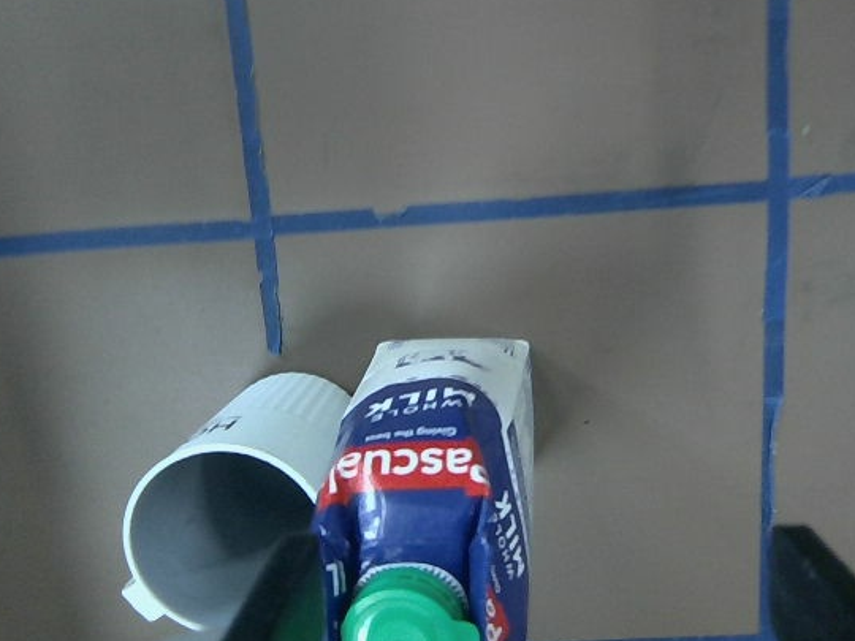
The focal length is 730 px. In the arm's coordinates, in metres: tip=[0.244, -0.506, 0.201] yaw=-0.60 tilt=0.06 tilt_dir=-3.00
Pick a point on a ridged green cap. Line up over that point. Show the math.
Ridged green cap: pixel (407, 616)
Going straight down, the gripper lands at: (531, 343)
Offset right in the picture ~ -0.032 m
Offset up in the picture ~ -0.023 m
Picture right, in the arm's axes = (cos(yaw), sin(yaw)) = (cos(-0.60), sin(-0.60)) = (0.825, -0.565)
Picture up, in the arm's axes = (-sin(yaw), cos(yaw)) = (0.565, 0.825)
Move = offset right * picture right + offset up * picture up = -0.032 * (0.825, -0.565) + (-0.023) * (0.565, 0.825) = (-0.039, -0.001) m
Target = tip + move = (0.244, -0.506) + (-0.039, -0.001) = (0.205, -0.507) m
Length of the move = sqrt((-0.039)**2 + (-0.001)**2) = 0.039 m
Already lined up (within 0.02 m)? 0.039 >= 0.02, so no
